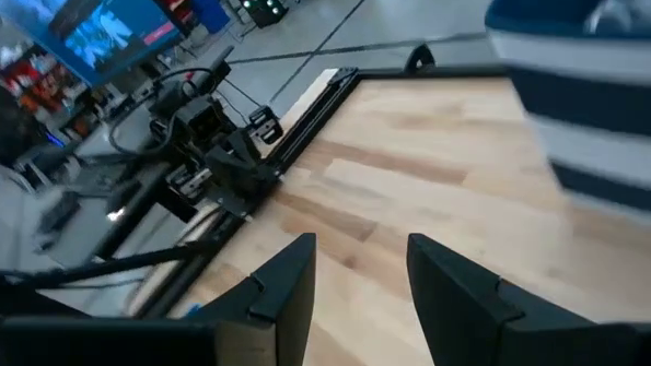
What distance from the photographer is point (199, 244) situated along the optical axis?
27.30 inches

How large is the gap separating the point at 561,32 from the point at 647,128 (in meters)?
0.097

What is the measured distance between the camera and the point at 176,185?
0.504 metres

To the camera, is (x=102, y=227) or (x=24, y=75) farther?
(x=24, y=75)

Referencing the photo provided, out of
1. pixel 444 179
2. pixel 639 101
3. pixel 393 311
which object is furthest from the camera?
pixel 444 179

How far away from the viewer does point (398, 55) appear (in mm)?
3000

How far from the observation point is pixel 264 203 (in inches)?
29.27

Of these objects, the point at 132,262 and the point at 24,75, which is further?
the point at 24,75

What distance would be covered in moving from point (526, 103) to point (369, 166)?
0.345m

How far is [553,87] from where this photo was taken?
271 millimetres

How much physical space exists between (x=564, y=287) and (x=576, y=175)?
0.114 metres

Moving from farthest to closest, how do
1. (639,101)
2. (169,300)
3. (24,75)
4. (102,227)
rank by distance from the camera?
1. (24,75)
2. (102,227)
3. (169,300)
4. (639,101)

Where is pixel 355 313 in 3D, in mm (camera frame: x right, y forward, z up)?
(39, 463, -171)

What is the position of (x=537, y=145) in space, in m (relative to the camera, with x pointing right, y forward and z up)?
(0.288, 0.477, 0.050)

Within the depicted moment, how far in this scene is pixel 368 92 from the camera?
31.76 inches

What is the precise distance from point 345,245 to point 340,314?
0.110 m

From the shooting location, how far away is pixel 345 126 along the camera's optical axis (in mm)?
768

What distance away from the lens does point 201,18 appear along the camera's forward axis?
5.989 m

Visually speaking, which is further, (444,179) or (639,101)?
(444,179)

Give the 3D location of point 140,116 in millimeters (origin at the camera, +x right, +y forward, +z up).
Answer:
(-618, 1186, 223)

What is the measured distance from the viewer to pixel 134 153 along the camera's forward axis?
3.436 ft

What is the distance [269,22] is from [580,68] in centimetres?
608.3

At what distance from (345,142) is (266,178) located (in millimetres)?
183
